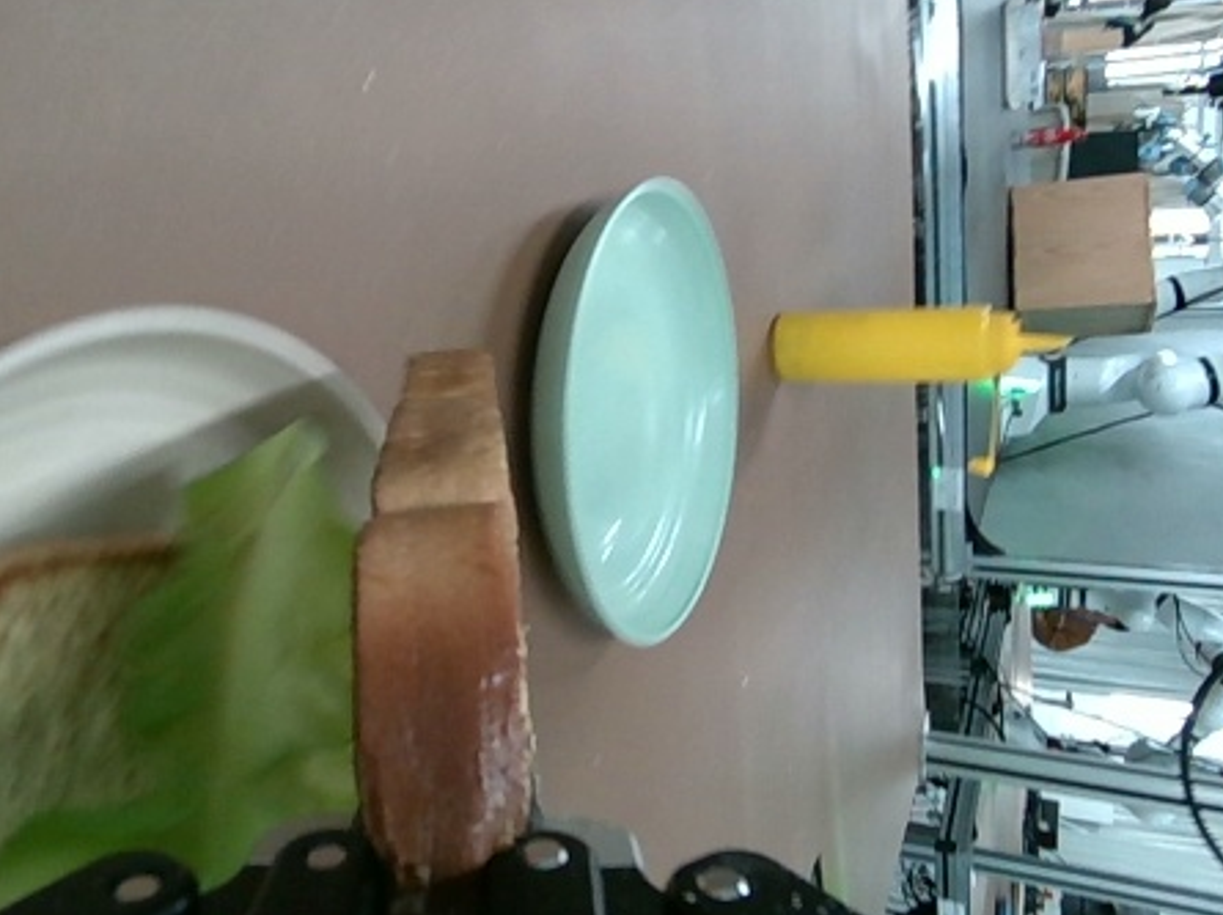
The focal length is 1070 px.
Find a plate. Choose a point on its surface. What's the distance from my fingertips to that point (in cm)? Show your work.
Where the fingertips would meet: at (458, 771), depth ≈ 16.4 cm
Plate: at (636, 358), depth ≈ 50.0 cm
Ahead = object depth − fingertip depth = 50.0 − 16.4 = 33.6 cm
Right of the fingertips ≈ 6.2 cm
Down from the fingertips ≈ -6.7 cm
Total distance = √(ahead² + right² + down²) = √(33.6² + 6.2² + (-6.7)²) = 34.8 cm
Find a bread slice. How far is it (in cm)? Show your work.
Pixel: (446, 740)
Edges: (355, 622), (520, 616)
Apparent size = √((520 − 355)² + (622 − 616)²) = 165 px
True size ≈ 1.9 cm
Distance = focal length × true size ÷ apparent size = 1070 × 1.9 ÷ 165 = 12.3 cm
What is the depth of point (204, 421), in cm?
25.3
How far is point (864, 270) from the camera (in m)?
1.044
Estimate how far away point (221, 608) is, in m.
0.222
